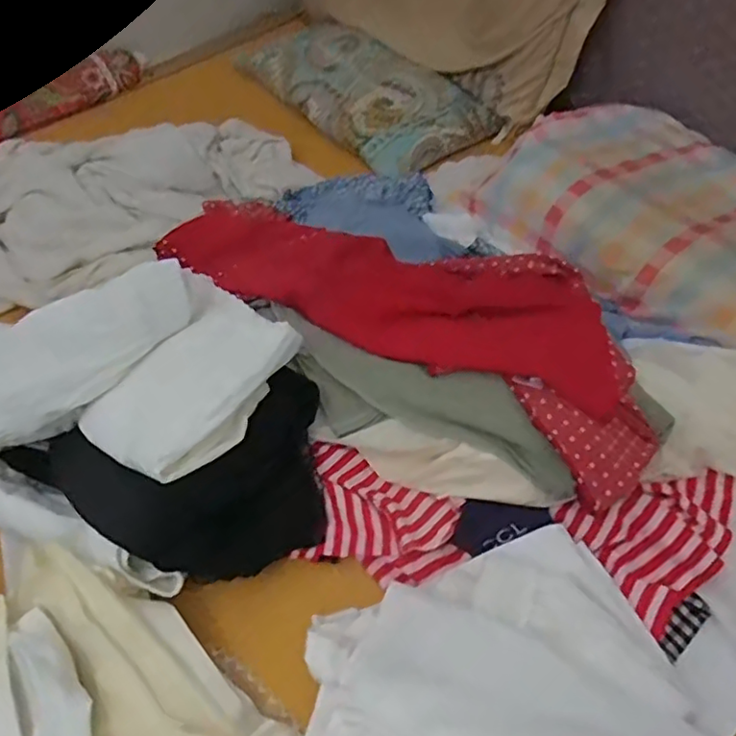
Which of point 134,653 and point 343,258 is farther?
point 343,258

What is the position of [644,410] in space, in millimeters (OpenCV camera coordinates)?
(275, 43, 612)

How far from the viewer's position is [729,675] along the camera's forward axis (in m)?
0.51

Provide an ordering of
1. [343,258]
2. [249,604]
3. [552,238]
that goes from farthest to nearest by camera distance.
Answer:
[552,238], [343,258], [249,604]

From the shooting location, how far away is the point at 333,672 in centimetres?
51.2

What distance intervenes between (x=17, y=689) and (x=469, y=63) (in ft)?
3.40

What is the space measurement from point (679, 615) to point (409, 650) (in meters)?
0.26

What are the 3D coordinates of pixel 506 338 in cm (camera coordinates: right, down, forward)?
(13.9, -2.9, 61.7)

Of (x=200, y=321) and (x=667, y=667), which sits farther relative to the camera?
(x=200, y=321)

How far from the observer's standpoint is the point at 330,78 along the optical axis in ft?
3.56

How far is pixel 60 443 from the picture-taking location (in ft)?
2.01

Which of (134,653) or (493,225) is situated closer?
(134,653)

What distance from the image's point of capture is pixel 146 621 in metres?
0.53

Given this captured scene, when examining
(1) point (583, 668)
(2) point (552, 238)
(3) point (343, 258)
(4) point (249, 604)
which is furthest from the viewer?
(2) point (552, 238)

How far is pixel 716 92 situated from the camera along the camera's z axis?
840mm

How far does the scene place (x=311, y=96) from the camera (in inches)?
42.43

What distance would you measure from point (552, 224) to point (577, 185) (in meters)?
0.06

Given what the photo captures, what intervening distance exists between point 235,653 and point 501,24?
0.94 m

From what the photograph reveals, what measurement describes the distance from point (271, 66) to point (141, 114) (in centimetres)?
25.3

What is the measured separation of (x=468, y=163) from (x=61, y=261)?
1.966 ft

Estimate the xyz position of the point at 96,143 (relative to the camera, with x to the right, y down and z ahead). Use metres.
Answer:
(-0.394, -0.325, 0.891)

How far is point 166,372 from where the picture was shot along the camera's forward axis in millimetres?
616

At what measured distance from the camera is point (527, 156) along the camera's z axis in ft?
2.72
